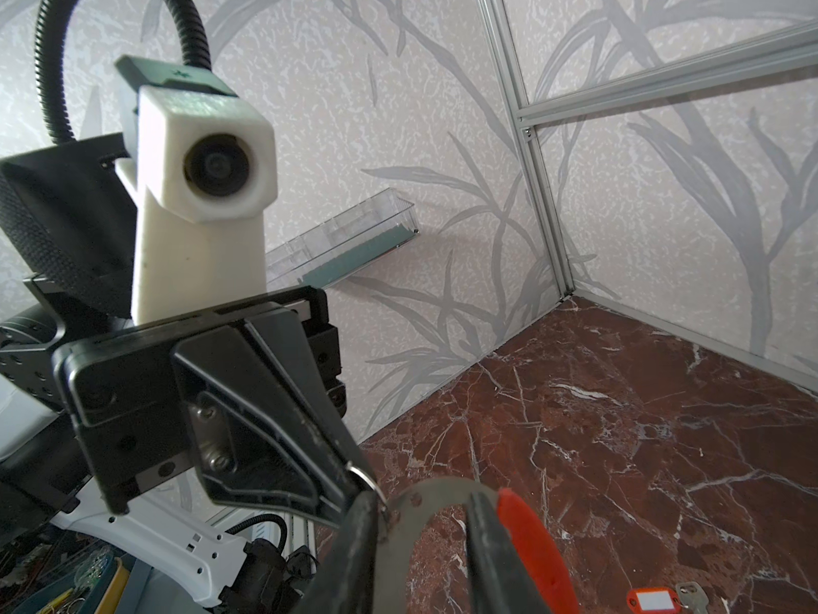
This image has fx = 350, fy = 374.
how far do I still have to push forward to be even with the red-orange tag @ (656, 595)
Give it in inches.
5.2 inches

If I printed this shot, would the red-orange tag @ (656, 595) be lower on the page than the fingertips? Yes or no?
yes

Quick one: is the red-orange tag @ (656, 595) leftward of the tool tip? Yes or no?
no

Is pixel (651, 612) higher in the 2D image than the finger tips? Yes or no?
no

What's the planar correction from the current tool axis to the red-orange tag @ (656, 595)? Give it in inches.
right 10.0 inches, down 12.8 inches

